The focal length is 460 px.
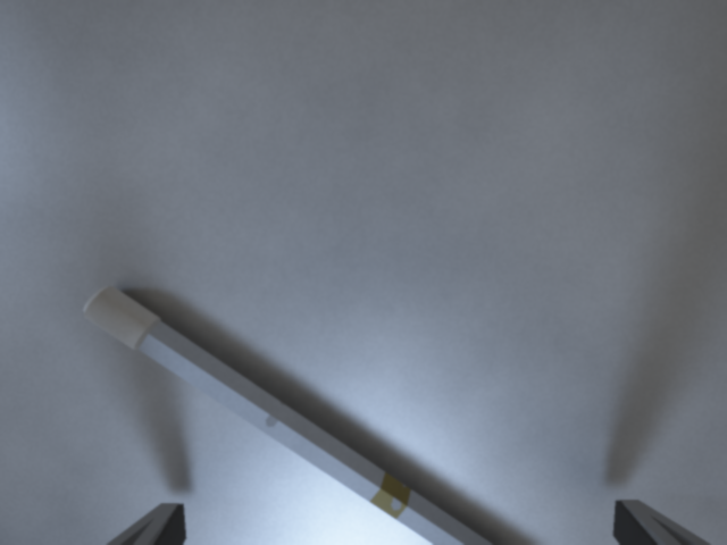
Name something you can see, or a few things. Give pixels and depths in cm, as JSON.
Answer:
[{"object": "pencil", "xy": [273, 417], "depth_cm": 10.4}]

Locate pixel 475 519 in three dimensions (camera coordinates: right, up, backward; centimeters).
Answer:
(2.9, -6.3, -11.7)

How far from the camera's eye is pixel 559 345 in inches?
4.30

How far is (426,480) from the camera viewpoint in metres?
0.115

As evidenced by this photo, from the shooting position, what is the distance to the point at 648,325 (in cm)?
10.8

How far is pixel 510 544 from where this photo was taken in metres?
0.118

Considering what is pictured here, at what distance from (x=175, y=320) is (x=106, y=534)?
0.200ft

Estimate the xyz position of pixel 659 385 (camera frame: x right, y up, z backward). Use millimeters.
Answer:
(71, -27, -111)

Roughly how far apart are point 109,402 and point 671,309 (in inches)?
5.35

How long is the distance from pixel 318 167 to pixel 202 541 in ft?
0.325

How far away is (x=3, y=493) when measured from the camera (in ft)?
0.381

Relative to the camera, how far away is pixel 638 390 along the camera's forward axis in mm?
111

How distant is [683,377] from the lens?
0.110 meters

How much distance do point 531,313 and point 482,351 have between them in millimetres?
14

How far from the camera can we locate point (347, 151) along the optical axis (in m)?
0.102
